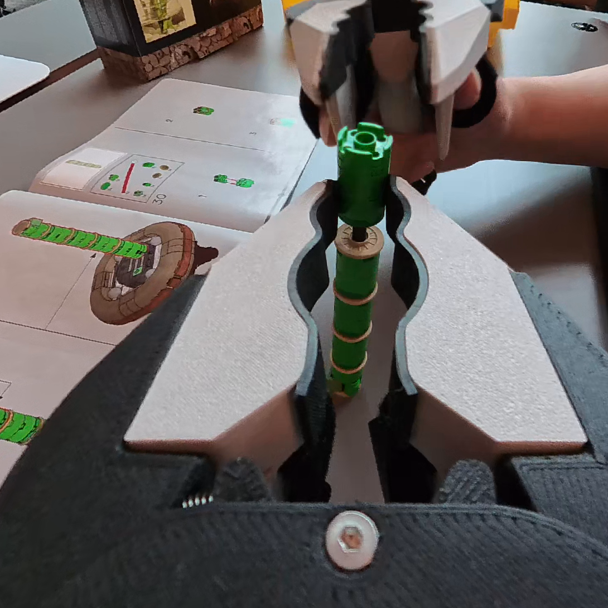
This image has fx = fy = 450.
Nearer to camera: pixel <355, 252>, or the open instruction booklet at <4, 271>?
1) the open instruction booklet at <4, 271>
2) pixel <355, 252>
2)
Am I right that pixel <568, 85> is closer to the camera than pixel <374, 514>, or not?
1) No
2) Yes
1)
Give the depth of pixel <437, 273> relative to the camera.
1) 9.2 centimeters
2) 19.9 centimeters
1)
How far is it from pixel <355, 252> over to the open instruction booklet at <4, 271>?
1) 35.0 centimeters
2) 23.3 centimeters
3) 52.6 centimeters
2)
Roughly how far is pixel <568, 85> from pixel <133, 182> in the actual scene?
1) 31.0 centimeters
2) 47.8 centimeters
1)
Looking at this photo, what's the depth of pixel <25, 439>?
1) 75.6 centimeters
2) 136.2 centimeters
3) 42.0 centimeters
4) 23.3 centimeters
4)
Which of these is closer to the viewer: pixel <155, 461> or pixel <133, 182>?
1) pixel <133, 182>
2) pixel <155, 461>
2)
